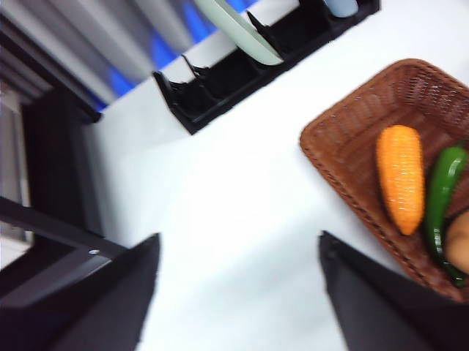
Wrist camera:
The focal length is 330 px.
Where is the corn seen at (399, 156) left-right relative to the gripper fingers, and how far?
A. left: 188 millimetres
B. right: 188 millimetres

B. right: 188 millimetres

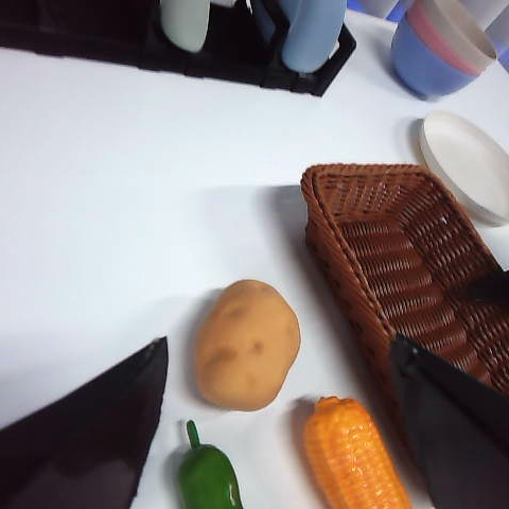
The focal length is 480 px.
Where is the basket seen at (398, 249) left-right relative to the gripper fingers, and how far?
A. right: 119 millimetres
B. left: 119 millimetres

A. right: 119 millimetres

